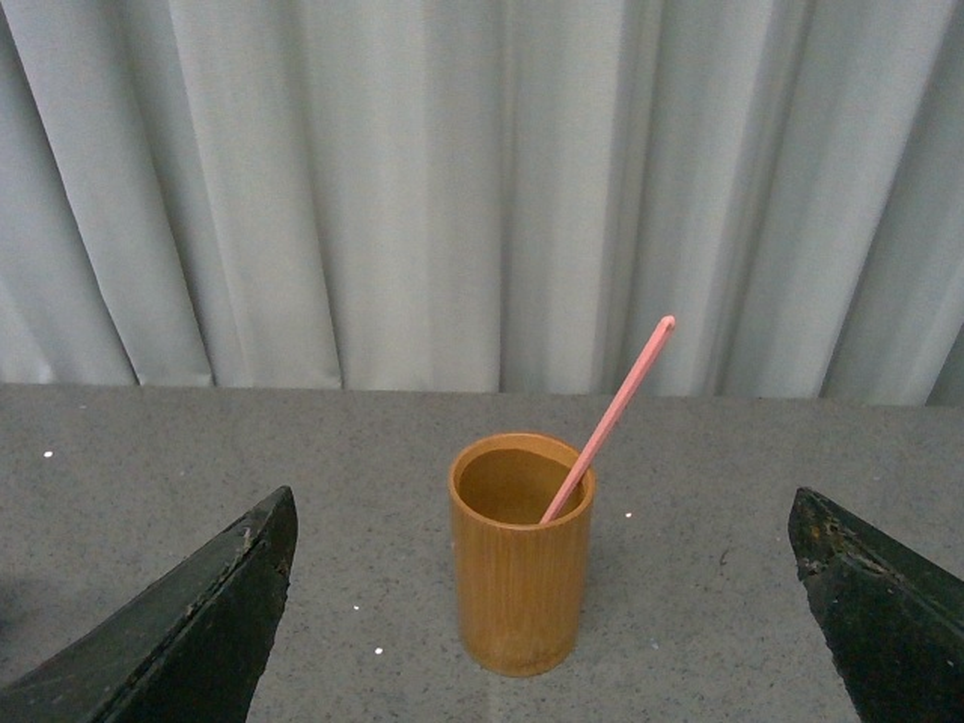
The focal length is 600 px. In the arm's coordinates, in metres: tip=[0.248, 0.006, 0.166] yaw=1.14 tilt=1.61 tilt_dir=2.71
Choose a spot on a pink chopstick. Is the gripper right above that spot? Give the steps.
Pink chopstick: pixel (665, 330)
Spot straight below the gripper: below the image
Offset right in the image ~ 0.078 m
Offset up in the image ~ 0.183 m
Image right, in the arm's axes = (cos(yaw), sin(yaw)) = (cos(1.14), sin(1.14)) = (0.418, 0.909)
Image up, in the arm's axes = (-sin(yaw), cos(yaw)) = (-0.909, 0.418)
Move = offset right * image right + offset up * image up = 0.078 * (0.418, 0.909) + 0.183 * (-0.909, 0.418) = (-0.134, 0.147) m
New position = tip + move = (0.248, 0.006) + (-0.134, 0.147) = (0.114, 0.153) m
Distance to move = sqrt((-0.134)**2 + 0.147**2) = 0.199 m
Lined up (within 0.02 m)? 0.199 >= 0.02, so no
